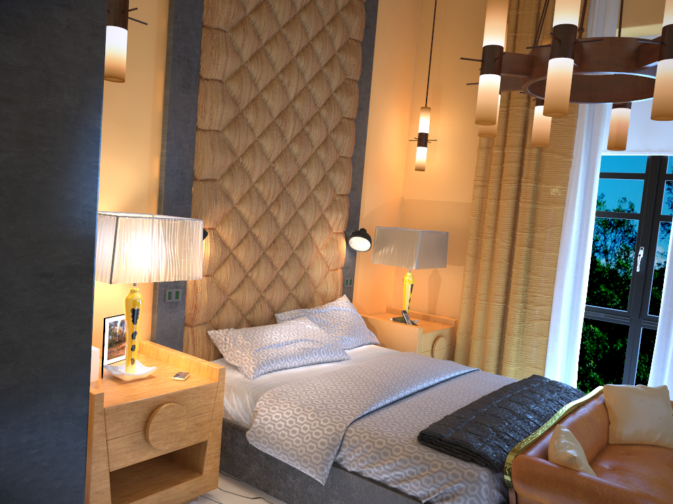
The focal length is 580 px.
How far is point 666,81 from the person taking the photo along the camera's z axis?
2028 mm

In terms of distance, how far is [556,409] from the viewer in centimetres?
309

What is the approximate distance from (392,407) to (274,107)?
2.07m

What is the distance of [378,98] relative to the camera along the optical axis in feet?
16.0

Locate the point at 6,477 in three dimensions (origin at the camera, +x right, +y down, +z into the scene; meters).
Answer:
(-0.91, 0.59, 1.60)

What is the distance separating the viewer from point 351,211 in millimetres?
4682

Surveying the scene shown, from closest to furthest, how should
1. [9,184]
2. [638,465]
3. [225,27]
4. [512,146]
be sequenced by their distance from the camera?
[9,184]
[638,465]
[225,27]
[512,146]

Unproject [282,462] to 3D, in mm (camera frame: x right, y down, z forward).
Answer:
(-272, 998, 2922)

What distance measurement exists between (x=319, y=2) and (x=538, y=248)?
2.41 metres

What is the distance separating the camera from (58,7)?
5.12 feet

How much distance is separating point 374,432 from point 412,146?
126 inches

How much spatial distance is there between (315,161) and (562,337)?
2.25 metres

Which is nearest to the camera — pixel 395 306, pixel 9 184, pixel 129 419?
pixel 9 184

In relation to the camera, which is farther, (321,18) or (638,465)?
(321,18)

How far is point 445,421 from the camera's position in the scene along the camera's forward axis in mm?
2705

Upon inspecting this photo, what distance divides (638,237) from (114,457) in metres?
3.86

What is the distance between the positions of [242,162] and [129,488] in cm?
198

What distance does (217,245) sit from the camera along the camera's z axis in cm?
357

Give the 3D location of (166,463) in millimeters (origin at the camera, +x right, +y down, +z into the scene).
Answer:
(-874, 1028, 2999)

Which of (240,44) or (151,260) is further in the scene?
(240,44)

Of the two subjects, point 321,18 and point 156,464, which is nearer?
point 156,464

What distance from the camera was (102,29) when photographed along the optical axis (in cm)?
166

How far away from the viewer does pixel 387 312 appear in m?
5.36
